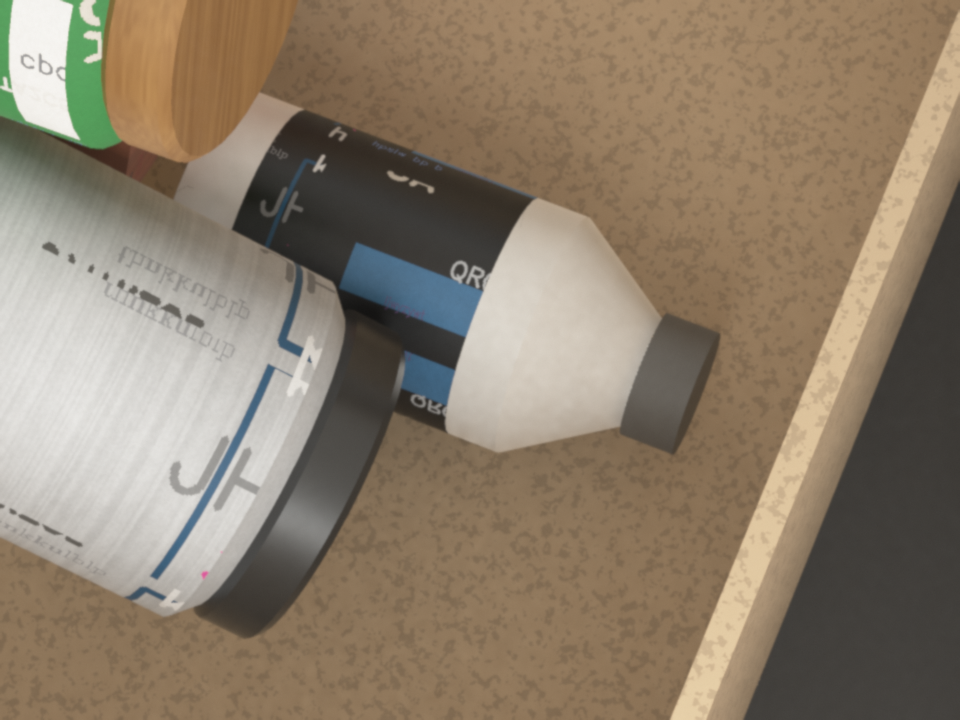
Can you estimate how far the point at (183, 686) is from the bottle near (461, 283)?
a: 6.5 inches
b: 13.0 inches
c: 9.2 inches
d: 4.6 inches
d

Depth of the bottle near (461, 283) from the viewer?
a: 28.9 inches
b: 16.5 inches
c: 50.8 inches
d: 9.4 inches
a

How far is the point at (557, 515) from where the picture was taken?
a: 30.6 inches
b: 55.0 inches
a

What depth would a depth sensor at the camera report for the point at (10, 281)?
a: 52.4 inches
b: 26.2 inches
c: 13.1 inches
b

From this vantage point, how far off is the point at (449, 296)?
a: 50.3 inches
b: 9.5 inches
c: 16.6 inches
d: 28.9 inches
d

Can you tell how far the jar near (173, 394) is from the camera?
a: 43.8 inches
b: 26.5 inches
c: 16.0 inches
b

